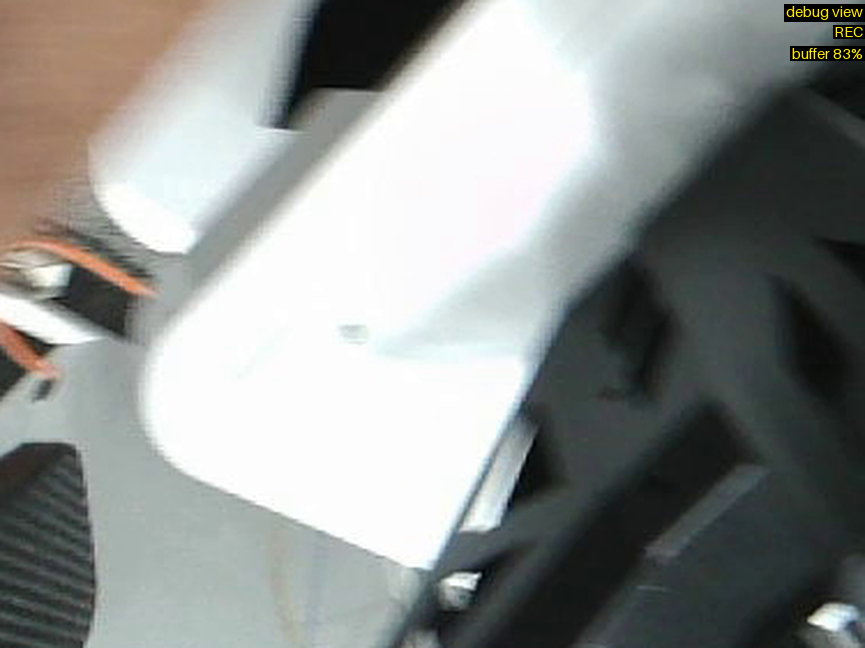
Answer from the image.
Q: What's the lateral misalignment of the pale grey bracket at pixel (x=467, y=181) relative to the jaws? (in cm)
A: Left by 1.2 cm.
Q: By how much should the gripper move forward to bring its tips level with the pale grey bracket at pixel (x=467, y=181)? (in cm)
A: ~31.9 cm.
